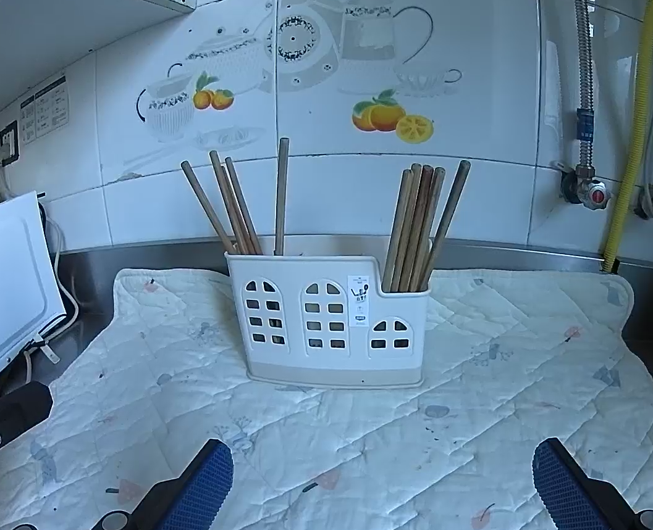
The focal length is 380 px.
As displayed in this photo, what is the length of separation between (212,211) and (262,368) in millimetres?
171

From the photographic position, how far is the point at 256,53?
45.0 centimetres

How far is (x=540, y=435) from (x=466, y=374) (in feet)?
0.38

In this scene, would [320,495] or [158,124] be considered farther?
[158,124]

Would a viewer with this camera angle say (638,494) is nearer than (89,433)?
Yes

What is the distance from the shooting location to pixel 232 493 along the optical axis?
0.832 ft

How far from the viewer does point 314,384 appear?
0.38 meters

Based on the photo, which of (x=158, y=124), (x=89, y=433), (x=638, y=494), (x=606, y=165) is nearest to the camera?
(x=638, y=494)

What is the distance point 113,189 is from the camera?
56.4 centimetres

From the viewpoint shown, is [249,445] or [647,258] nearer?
[249,445]

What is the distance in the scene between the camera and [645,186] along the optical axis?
0.36 meters

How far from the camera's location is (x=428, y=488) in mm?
245

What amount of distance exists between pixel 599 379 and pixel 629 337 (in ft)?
0.51

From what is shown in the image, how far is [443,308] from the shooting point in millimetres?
472

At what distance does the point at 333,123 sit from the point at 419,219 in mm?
249

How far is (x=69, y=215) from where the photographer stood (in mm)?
606

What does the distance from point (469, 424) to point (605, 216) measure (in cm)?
34.4

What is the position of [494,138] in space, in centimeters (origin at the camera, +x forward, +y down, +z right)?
(42.2, -16.5, 19.9)

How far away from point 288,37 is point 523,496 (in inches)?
22.01

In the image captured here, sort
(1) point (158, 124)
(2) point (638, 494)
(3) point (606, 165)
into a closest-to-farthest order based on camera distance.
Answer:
(2) point (638, 494)
(3) point (606, 165)
(1) point (158, 124)

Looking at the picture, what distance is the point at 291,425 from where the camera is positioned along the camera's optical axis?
32.6cm

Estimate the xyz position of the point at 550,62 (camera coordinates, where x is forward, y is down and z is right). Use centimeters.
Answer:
(36.8, -27.3, 26.1)

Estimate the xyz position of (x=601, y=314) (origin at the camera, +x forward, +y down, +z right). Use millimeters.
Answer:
(415, 53, 370)
